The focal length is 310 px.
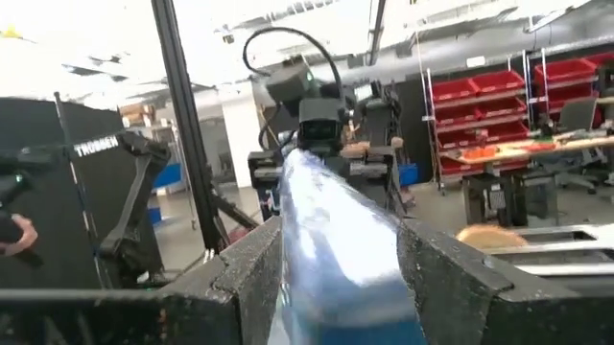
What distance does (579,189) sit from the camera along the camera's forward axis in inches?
133.09

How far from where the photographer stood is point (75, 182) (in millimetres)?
2308

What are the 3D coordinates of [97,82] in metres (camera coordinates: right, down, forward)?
(-2.821, -1.228, 4.107)

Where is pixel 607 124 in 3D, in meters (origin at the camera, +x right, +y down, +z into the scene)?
(3.138, -0.527, 3.209)

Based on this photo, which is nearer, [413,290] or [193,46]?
[413,290]

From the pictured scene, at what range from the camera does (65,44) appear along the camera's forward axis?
3535mm

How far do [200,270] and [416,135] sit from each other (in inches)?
168.63

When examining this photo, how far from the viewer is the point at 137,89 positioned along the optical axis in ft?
14.151

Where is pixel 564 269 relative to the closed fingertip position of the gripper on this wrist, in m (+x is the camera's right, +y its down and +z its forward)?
(0.189, 0.056, 0.129)

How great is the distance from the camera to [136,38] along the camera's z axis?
375.4cm

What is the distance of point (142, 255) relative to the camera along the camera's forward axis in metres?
0.745

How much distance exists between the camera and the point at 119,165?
9.110 feet

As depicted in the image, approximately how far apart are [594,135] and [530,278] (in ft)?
12.789

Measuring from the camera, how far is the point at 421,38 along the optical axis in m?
4.424

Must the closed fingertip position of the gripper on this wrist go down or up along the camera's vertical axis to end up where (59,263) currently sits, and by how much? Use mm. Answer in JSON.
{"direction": "down", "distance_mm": 577}

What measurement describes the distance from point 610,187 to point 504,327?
454.2cm

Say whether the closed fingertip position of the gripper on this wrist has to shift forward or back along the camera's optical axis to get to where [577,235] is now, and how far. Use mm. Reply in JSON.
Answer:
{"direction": "forward", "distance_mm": 196}

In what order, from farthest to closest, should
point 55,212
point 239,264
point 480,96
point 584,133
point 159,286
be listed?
point 480,96
point 584,133
point 55,212
point 159,286
point 239,264

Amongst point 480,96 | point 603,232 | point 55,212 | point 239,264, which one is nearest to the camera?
point 239,264

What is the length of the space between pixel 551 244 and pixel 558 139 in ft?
11.441

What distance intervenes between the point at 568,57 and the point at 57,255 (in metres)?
5.468

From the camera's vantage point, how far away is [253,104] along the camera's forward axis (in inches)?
190.17

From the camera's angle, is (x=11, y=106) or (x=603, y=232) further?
(x=11, y=106)

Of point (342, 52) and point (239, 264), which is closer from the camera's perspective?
point (239, 264)

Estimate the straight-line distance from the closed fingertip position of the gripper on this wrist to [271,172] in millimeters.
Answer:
286

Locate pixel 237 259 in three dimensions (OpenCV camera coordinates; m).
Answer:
(-0.016, 0.019, 0.070)

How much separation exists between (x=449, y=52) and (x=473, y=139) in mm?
1461
